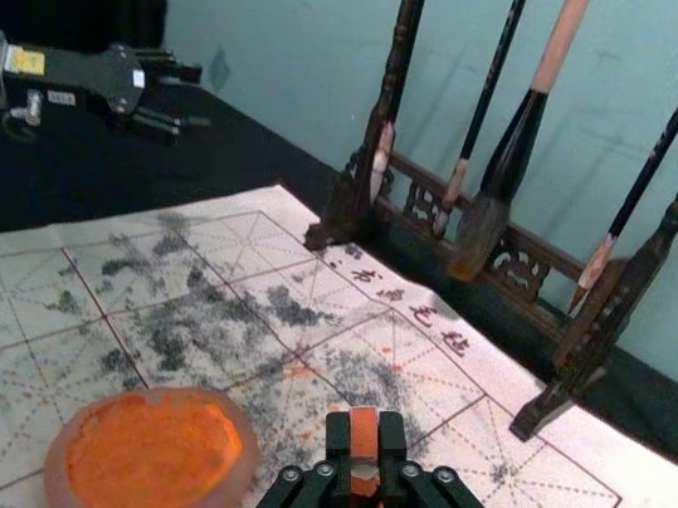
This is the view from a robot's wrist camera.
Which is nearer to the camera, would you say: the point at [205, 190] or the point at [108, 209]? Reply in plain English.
The point at [108, 209], I think.
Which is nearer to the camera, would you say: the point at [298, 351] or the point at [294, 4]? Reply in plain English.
The point at [298, 351], I think.
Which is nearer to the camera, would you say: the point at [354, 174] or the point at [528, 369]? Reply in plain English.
The point at [528, 369], I think.
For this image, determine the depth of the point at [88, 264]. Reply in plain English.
It's roughly 0.398m from the lens.
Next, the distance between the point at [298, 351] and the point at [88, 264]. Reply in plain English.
My estimate is 0.188m.
